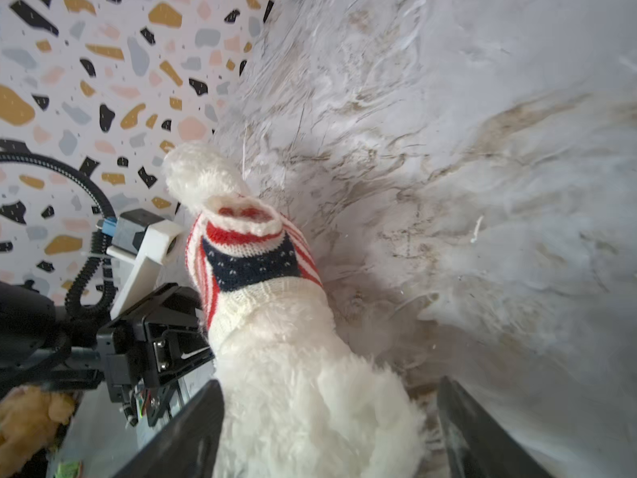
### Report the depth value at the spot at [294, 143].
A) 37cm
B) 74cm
A

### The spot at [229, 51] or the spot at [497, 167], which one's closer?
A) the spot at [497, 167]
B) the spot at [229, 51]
A

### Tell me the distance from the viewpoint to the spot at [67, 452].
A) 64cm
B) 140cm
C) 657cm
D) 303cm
A

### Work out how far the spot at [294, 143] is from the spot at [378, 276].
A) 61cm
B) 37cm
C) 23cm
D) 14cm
C

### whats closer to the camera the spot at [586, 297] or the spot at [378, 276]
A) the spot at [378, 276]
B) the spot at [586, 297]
B

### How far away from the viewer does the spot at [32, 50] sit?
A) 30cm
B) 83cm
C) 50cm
C

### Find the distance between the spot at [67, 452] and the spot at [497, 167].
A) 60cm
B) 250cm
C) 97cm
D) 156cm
C

